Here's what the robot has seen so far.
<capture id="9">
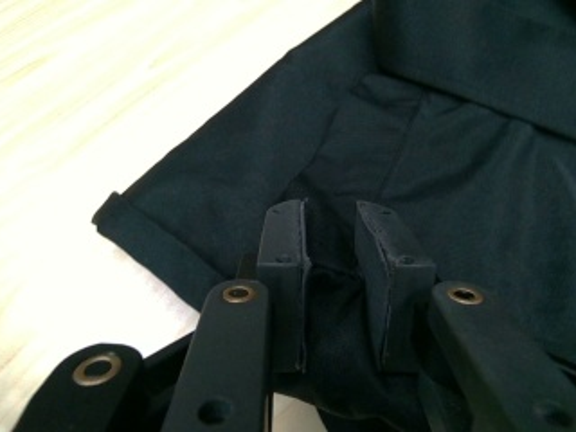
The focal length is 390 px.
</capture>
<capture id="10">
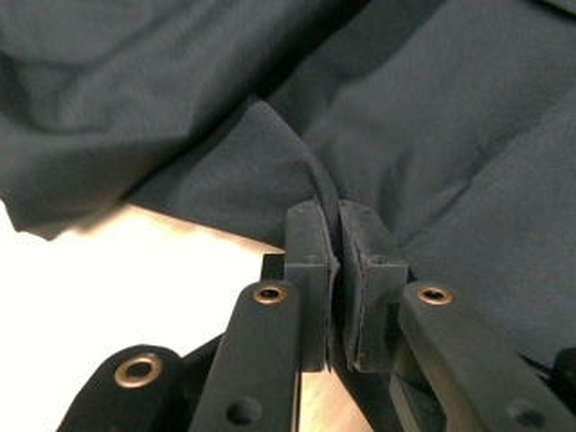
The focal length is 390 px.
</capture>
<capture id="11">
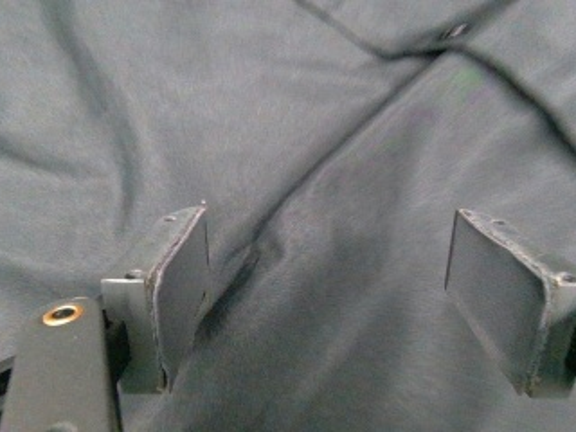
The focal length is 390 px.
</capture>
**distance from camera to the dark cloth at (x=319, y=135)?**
About 14.8 cm

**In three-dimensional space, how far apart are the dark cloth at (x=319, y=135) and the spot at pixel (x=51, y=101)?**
About 10.7 cm

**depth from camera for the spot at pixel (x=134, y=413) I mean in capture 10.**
About 5.0 cm

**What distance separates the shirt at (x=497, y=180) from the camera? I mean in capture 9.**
About 16.7 cm

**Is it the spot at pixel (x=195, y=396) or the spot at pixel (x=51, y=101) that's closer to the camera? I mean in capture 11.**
The spot at pixel (x=195, y=396)

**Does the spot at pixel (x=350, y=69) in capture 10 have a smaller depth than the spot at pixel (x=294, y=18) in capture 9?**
Yes

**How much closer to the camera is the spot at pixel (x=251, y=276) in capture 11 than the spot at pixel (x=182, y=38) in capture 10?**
3.5 cm

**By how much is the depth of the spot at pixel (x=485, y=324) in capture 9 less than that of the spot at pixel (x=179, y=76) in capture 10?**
9.1 cm

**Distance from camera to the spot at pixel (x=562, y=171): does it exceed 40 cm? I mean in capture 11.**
No

